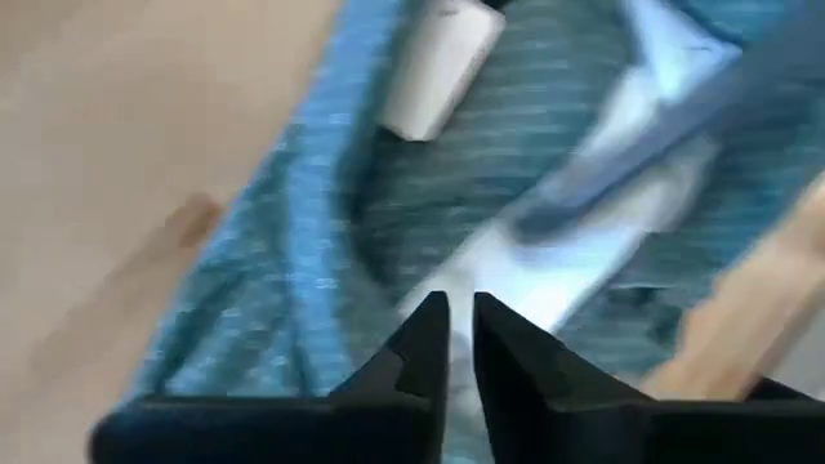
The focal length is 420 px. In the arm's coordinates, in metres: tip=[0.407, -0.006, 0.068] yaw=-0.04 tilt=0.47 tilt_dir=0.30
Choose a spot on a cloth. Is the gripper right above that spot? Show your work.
Cloth: pixel (362, 204)
Where the gripper would land: (377, 259)
Gap right in the picture ~ -0.005 m
Gap up in the picture ~ 0.021 m
Picture right, in the arm's axes = (cos(yaw), sin(yaw)) = (cos(-0.04), sin(-0.04)) = (0.999, -0.040)
Picture up, in the arm's axes = (-sin(yaw), cos(yaw)) = (0.040, 0.999)
Move = gap right * picture right + gap up * picture up = -0.005 * (0.999, -0.040) + 0.021 * (0.040, 0.999) = (-0.004, 0.021) m
Goal = tip + move = (0.407, -0.006) + (-0.004, 0.021) = (0.403, 0.015) m
Length of the move = sqrt((-0.004)**2 + 0.021**2) = 0.021 m
Lined up (within 0.02 m)? 0.021 >= 0.02, so no
